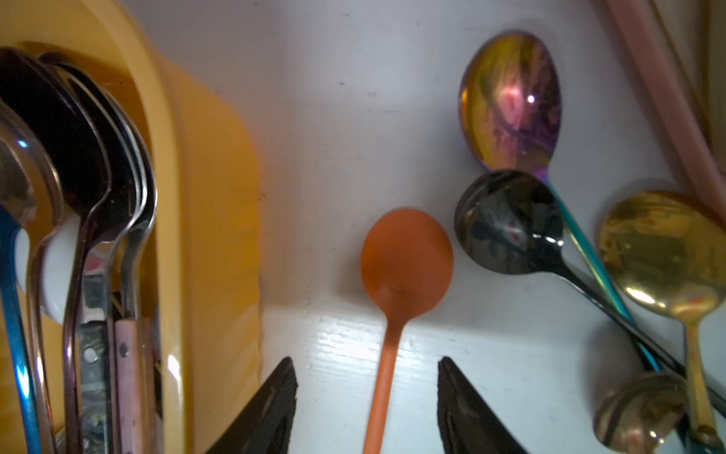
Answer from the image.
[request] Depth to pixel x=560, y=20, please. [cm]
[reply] 10.3 centimetres
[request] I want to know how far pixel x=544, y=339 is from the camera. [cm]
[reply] 11.9 centimetres
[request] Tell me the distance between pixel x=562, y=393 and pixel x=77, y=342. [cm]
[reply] 21.4 centimetres
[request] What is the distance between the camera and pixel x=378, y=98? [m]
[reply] 0.112 metres
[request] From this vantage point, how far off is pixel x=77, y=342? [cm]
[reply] 10.4 centimetres
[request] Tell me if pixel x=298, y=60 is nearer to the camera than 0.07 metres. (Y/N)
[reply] N
